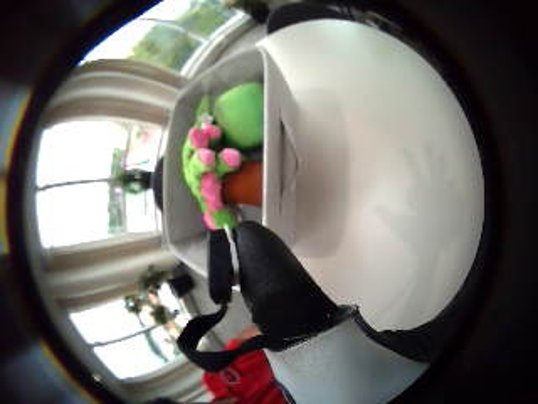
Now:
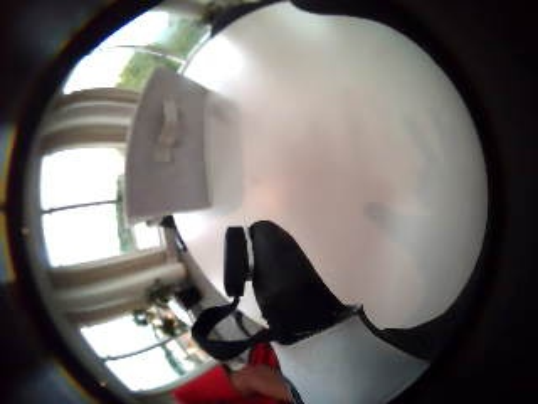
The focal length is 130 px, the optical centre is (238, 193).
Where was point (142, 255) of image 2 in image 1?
[136, 238]
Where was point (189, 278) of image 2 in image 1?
[182, 265]
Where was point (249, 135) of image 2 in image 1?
[349, 206]
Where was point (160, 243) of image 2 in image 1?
[156, 227]
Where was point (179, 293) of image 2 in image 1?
[171, 280]
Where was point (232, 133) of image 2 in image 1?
[333, 196]
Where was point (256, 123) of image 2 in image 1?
[357, 200]
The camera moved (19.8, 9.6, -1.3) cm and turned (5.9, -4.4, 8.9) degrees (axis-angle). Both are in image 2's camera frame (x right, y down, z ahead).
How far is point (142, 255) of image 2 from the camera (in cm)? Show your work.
Same point in image 1: (136, 238)
Lens distortion: too large to triangulate
Depth by eye ≈ 141.1 cm
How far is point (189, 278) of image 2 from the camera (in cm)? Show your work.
Same point in image 1: (182, 265)
Lens distortion: too large to triangulate
Depth by eye ≈ 153.1 cm
